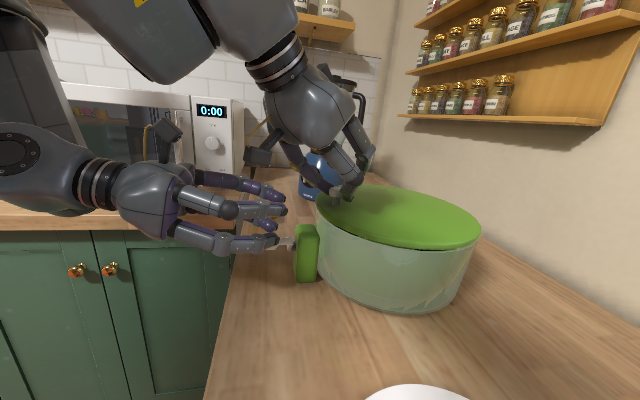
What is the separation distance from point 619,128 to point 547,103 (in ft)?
0.421

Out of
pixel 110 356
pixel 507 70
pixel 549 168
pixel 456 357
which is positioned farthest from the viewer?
pixel 110 356

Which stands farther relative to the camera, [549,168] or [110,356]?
[110,356]

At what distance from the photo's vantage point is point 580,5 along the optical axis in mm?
445

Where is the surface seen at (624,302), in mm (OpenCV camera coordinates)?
(491, 165, 389)

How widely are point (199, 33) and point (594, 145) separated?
62.8 cm

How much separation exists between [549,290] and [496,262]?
0.093 metres

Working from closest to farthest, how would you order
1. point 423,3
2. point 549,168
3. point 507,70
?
point 549,168 → point 507,70 → point 423,3

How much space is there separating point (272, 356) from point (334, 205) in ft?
0.701

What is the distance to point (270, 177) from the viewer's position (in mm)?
1027

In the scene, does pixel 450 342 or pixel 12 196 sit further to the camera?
pixel 450 342

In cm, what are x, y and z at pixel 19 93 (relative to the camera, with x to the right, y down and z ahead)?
(-40.6, -14.4, 32.5)

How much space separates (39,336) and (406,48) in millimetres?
1592

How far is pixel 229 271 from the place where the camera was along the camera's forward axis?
72.5cm

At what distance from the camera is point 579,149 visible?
0.448 m

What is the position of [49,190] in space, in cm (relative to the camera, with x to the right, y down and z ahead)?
(-27.2, -1.0, 24.2)

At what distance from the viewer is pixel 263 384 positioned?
24.6 cm

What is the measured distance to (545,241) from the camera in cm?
50.0

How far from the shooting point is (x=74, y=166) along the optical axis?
25.6 cm

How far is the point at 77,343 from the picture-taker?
71.5cm

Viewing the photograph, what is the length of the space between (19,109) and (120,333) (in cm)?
68.8

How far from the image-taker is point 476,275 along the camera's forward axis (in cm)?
46.7

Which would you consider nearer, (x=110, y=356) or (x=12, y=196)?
(x=12, y=196)
